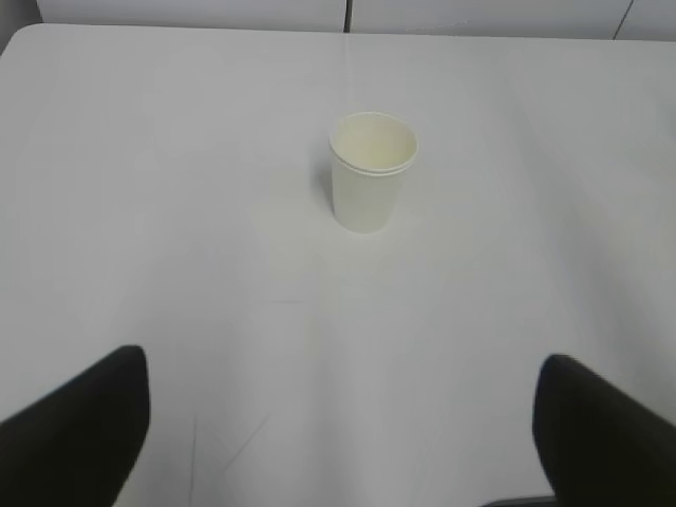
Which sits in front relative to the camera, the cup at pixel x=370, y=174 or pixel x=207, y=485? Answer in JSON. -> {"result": "pixel x=207, y=485"}
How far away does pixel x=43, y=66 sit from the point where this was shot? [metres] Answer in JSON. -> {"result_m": 0.569}
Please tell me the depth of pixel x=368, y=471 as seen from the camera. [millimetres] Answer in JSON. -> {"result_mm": 321}
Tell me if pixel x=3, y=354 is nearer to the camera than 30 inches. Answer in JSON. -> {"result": true}
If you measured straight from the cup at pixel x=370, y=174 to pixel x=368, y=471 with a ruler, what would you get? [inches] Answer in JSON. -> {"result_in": 7.8}
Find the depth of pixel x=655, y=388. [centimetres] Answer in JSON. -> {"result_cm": 37.6}
